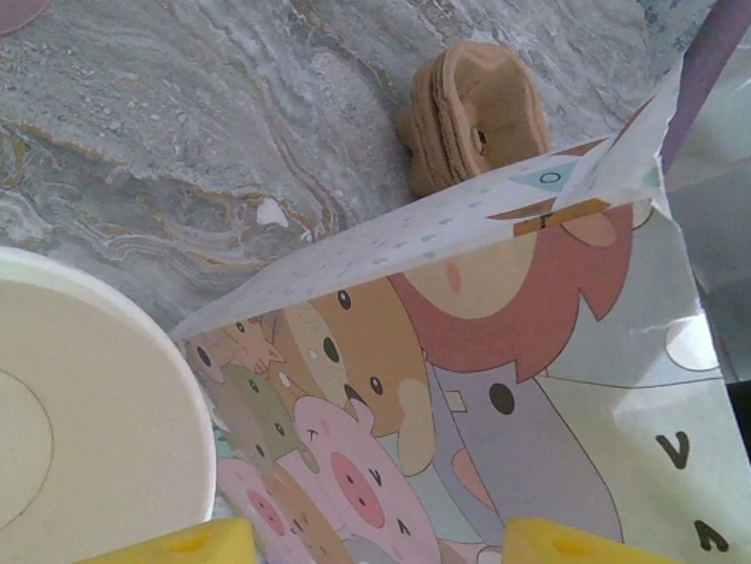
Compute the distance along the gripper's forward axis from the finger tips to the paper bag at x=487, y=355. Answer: 1.4 inches.
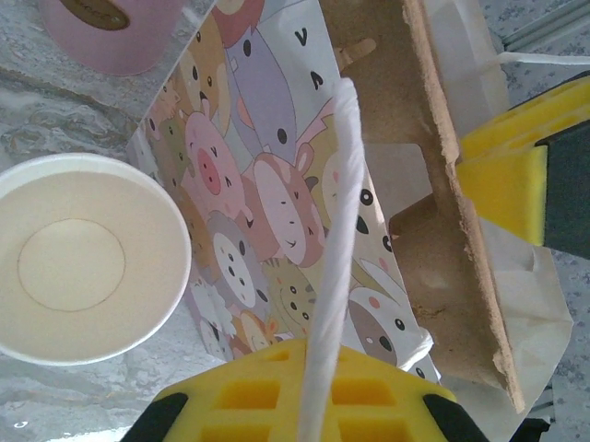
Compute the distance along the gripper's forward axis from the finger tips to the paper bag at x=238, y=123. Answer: 3.7 inches.
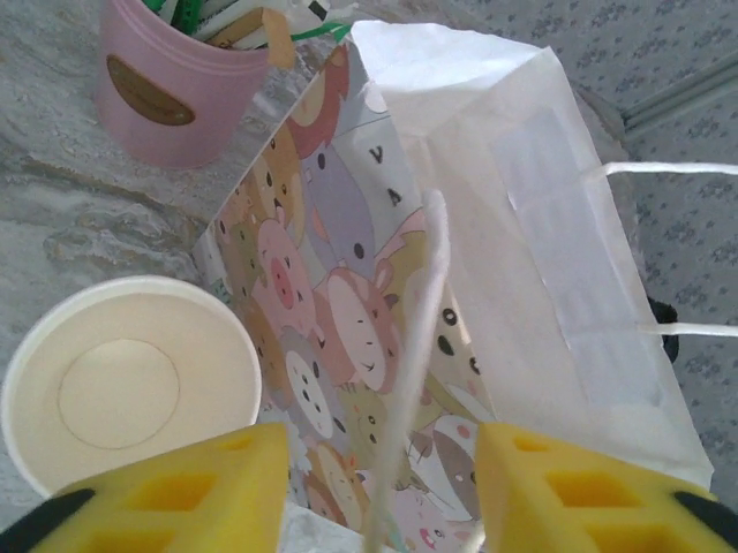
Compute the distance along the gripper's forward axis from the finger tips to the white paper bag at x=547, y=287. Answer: 5.9 inches.
